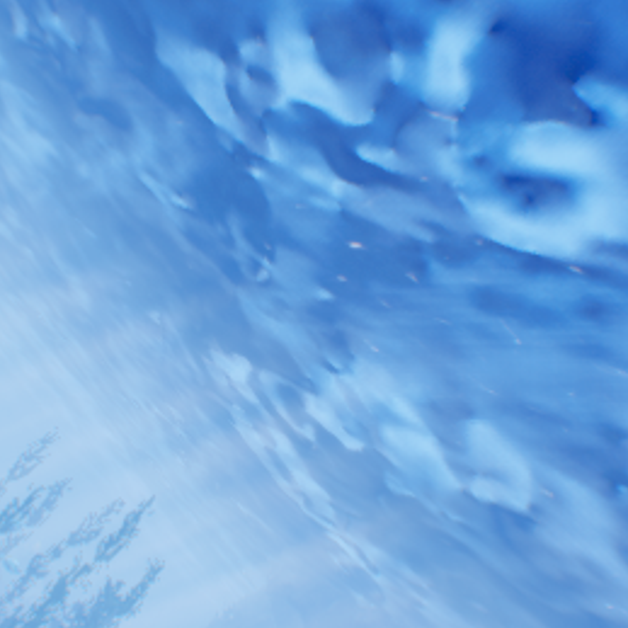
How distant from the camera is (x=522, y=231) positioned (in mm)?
9840

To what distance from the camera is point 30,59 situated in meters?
16.7

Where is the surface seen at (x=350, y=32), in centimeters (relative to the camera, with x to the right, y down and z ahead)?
(36, -331, 958)

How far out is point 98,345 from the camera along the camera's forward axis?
3186 cm

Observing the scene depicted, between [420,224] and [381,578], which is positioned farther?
[381,578]

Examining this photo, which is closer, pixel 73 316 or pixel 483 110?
pixel 483 110

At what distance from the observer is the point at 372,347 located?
14.6 m

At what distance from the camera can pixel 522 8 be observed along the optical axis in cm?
782

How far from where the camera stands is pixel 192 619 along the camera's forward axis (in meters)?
75.7

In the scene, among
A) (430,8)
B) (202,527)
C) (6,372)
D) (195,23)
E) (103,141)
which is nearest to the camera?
(430,8)

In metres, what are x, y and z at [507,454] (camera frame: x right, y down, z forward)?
(3.26, 2.48, 13.77)

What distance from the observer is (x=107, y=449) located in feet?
176

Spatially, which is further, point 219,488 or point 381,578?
point 219,488

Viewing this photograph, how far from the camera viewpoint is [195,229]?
1664 cm

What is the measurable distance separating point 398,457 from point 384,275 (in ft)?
19.6

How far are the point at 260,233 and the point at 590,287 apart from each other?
667 centimetres

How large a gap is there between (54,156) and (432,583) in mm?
15377

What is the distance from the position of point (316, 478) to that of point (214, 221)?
987 centimetres

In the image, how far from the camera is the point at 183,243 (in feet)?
58.0

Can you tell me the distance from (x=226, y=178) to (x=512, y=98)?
6637mm

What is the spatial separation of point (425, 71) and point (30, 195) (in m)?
17.9

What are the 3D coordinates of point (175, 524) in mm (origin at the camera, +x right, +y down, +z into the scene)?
(-10284, 15503, 54919)

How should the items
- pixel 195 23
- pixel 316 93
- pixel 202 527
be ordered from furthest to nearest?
pixel 202 527 > pixel 195 23 > pixel 316 93
